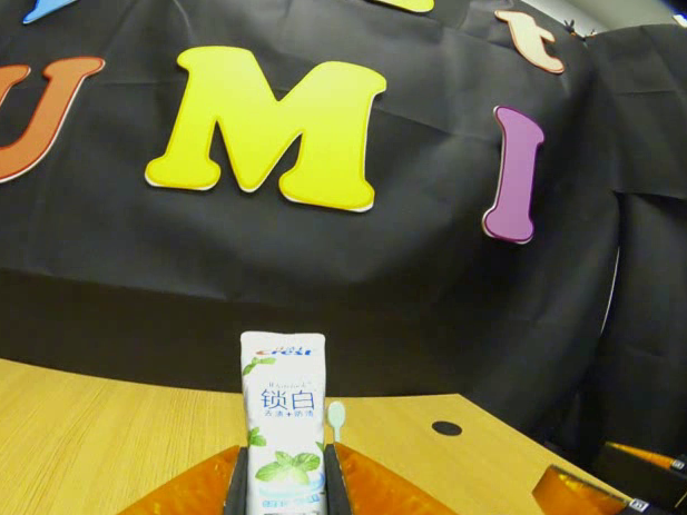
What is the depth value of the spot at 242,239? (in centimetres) Somewhere near 47 cm.
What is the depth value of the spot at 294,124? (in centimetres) Somewhere near 50 cm.
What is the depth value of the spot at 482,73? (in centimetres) Somewhere near 62 cm.
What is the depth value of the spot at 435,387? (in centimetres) Somewhere near 61 cm.
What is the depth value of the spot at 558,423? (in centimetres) Somewhere near 68 cm.
